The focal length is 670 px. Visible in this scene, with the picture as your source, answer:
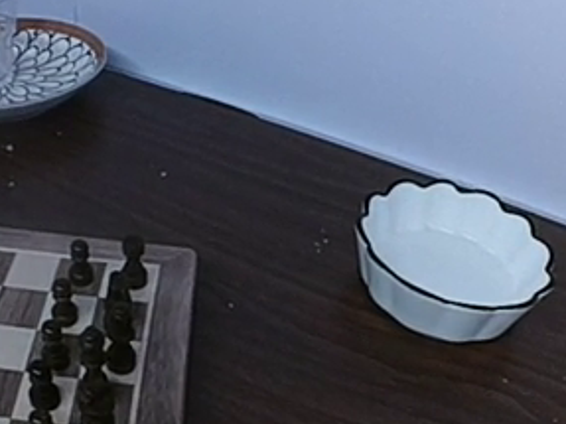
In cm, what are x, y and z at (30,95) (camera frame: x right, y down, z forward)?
(-23.7, -10.8, 59.1)

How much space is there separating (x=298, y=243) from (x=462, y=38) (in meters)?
0.24

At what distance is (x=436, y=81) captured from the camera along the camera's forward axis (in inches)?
22.96

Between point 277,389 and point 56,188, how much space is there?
0.798ft

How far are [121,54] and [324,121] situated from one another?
0.24m

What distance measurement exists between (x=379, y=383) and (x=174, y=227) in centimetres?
18.9

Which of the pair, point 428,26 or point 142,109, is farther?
point 142,109

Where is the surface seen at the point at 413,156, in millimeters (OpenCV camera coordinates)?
(123, -53, 627)

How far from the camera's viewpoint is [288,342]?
15.93 inches

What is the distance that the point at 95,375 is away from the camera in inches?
12.20

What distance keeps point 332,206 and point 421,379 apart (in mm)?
180

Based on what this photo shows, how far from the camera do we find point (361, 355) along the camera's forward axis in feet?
1.32

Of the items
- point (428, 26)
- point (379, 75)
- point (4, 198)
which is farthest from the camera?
point (379, 75)

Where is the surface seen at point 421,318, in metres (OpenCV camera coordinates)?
(0.086, 0.067, 0.409)

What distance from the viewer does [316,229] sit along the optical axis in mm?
503

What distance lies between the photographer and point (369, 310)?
1.441 ft

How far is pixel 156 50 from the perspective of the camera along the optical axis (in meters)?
0.68

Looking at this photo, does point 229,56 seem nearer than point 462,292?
No

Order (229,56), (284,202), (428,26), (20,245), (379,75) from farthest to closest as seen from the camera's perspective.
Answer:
(229,56) > (379,75) > (428,26) > (284,202) > (20,245)

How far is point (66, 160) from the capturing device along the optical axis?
533mm

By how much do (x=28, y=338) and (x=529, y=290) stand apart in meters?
0.32

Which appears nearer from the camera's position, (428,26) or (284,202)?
(284,202)

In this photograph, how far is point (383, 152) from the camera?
63.9cm
